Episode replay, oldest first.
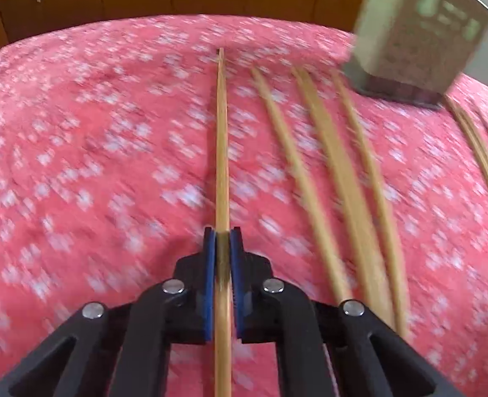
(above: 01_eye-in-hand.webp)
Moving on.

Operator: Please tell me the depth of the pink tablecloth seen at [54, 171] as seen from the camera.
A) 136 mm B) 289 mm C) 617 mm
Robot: A) 136 mm
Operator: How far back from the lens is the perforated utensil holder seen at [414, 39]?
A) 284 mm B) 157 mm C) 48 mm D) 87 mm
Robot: B) 157 mm
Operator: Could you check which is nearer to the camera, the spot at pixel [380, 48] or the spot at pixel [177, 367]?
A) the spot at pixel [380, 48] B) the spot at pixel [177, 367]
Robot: B) the spot at pixel [177, 367]
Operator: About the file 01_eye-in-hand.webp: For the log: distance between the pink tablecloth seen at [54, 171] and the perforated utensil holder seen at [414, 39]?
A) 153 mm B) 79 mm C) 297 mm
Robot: C) 297 mm
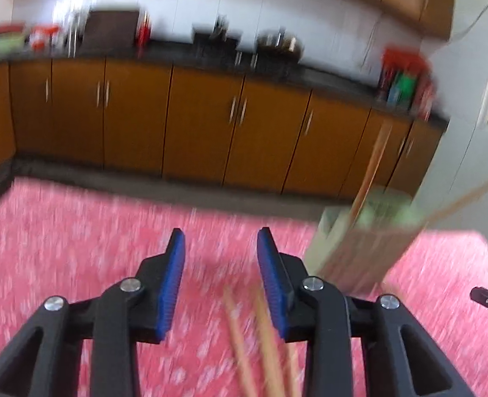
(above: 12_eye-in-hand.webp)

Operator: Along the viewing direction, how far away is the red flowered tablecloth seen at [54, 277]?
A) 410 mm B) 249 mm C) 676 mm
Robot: B) 249 mm
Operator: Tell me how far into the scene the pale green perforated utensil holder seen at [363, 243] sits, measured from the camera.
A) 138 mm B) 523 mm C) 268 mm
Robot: C) 268 mm
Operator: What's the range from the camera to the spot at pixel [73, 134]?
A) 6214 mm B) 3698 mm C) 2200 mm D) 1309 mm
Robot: D) 1309 mm
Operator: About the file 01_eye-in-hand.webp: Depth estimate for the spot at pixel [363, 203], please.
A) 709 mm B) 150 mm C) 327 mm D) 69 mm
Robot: B) 150 mm
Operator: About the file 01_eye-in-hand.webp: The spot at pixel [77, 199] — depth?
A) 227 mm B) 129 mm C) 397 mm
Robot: B) 129 mm
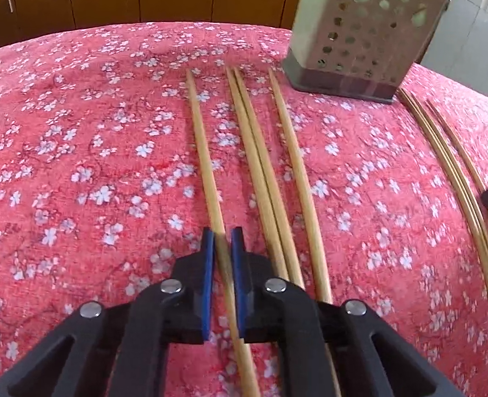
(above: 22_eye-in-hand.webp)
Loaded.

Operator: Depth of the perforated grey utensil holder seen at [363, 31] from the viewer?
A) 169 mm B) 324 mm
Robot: A) 169 mm
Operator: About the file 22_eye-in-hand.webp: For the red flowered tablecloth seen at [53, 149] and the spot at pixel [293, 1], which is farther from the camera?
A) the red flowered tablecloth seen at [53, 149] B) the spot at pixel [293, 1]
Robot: B) the spot at pixel [293, 1]
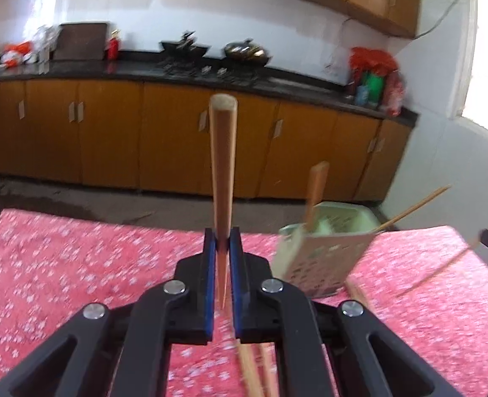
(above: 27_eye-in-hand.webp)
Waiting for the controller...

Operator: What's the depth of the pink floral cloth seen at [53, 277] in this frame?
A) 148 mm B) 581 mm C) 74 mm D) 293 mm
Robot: D) 293 mm
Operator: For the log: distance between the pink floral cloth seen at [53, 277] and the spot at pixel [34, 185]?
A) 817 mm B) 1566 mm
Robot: B) 1566 mm
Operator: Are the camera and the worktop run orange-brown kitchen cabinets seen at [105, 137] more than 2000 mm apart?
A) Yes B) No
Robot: B) No
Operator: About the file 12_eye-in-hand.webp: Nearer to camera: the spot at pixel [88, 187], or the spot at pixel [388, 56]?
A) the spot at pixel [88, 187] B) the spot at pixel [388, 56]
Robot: A) the spot at pixel [88, 187]
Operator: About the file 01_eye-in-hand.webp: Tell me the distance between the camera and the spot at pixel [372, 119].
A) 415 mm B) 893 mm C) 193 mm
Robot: C) 193 mm
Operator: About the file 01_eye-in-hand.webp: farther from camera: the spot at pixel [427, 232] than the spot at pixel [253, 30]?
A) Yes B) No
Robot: B) No
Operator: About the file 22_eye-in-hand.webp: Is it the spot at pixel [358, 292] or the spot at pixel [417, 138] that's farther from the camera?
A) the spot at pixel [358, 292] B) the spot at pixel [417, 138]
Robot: B) the spot at pixel [417, 138]
